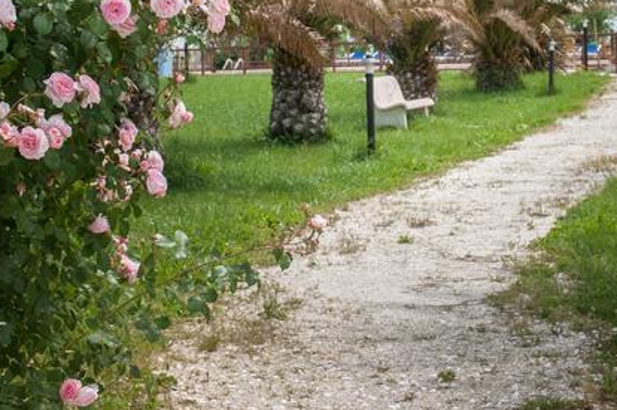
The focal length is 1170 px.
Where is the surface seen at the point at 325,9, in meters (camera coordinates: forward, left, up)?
(13.87, -0.20, 2.33)

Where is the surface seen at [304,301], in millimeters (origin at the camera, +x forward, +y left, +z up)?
(7170, 15, -577)

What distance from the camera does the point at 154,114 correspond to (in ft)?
13.5

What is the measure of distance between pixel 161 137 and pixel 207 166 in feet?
7.77

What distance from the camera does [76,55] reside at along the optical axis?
3.38m

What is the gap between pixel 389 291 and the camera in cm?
741

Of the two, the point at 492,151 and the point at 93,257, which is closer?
the point at 93,257

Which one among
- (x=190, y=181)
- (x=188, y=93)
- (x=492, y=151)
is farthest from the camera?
(x=188, y=93)

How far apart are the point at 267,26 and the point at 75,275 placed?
1019 centimetres

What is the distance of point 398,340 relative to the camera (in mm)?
6295

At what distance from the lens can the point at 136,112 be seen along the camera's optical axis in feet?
36.7

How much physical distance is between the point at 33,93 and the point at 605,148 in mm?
11637

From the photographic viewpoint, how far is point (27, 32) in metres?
3.32

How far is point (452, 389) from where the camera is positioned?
543 cm

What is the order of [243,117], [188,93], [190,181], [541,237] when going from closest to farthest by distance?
[541,237] < [190,181] < [243,117] < [188,93]

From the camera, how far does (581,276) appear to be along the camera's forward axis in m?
7.32

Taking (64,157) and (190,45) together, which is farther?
(190,45)

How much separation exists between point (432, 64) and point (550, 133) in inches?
241

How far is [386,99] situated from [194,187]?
238 inches

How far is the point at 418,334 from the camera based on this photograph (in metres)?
6.38

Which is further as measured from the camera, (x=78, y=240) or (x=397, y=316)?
(x=397, y=316)

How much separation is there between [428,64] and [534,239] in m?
13.8

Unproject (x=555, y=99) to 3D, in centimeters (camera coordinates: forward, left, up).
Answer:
(2204, -473, 201)
